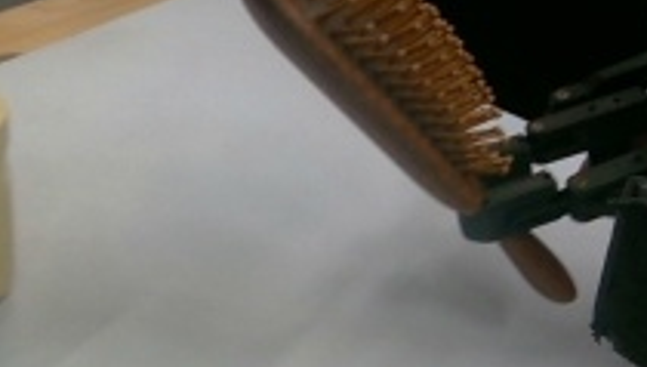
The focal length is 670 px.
Question: If I drew a straight line from the brush at pixel column 386, row 66 to the spot at pixel column 130, row 343, how long would it be?
[1] 0.188 metres
[2] 0.108 metres
Answer: 1

Question: If I drew a straight line from the spot at pixel column 398, row 195 to the spot at pixel column 380, row 269, how long would it be?
[1] 0.157 metres
[2] 0.078 metres
Answer: 2

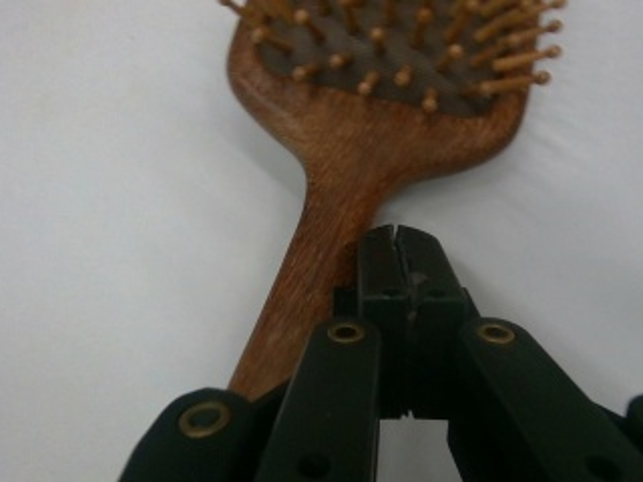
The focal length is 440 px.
Question: If I drew a straight line from the hairbrush at pixel column 368, row 129 to the spot at pixel column 213, row 227, how long would it be?
[1] 0.023 metres
[2] 0.109 metres
[3] 0.051 metres
[4] 0.011 metres
Answer: 3

Question: If I drew a straight line from the spot at pixel column 153, row 354 to the spot at pixel column 617, row 147, how long would it be?
[1] 0.139 metres
[2] 0.209 metres
Answer: 1

